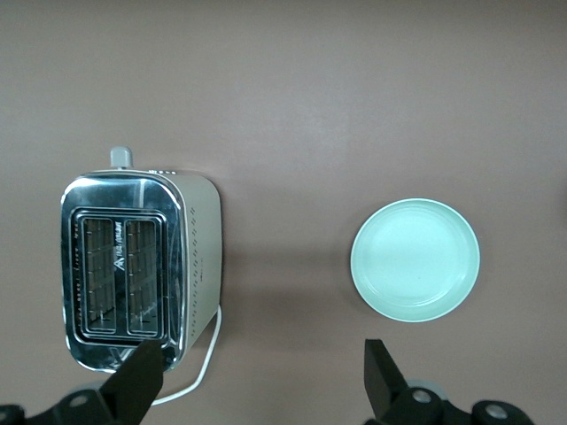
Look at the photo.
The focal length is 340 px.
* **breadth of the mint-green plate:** 20.2 cm.
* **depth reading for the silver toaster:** 42.0 cm.
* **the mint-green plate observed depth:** 55.4 cm.
